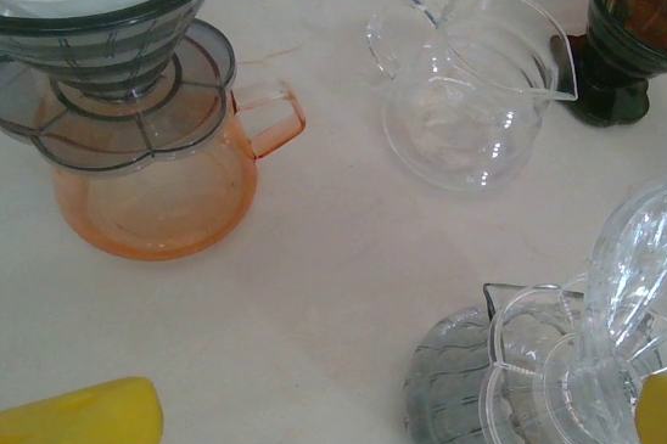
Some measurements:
### Splitting the image with a vertical line between the orange server at (158, 194) and the green dripper at (645, 23), is the green dripper at (645, 23) in the left or right part?
right

### If the green dripper at (645, 23) were pushed directly away from the centre of the photo, which way would it move in the image, left or right?
right

### Should the camera pan left to bring the orange server at (158, 194) to the centre of the shot?
yes

### If the gripper ignored the item closer to the image's top edge, which of the orange server at (158, 194) or the green dripper at (645, 23) would it pick?
the orange server

### If the photo were flipped upside down, which of the orange server at (158, 194) or the green dripper at (645, 23) would end up nearer the bottom edge?
the green dripper

